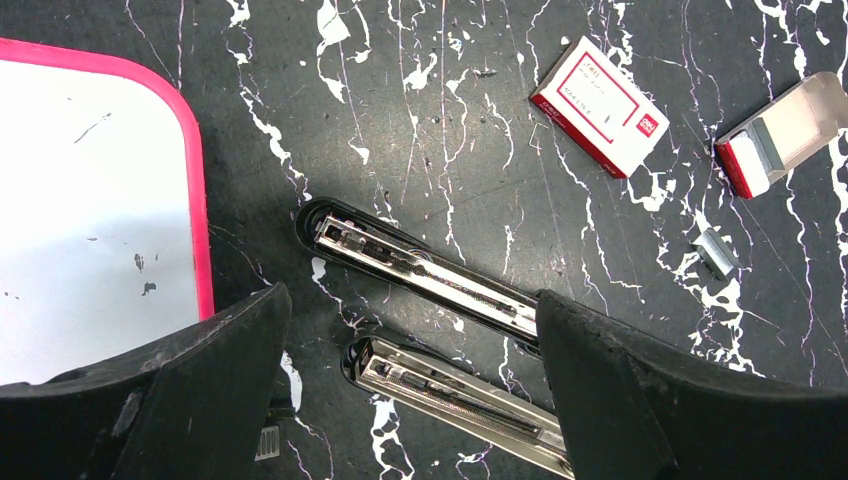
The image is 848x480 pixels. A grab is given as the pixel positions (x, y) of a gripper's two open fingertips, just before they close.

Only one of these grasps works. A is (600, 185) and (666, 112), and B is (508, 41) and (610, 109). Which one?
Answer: A

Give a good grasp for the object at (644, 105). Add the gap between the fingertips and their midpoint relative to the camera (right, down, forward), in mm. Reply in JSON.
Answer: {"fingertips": [[562, 156], [630, 66]], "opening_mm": 62, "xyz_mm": [98, -72, 233]}

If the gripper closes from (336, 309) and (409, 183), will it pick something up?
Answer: Yes

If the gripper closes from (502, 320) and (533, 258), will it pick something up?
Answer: No

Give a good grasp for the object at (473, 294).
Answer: [[405, 309], [442, 232]]

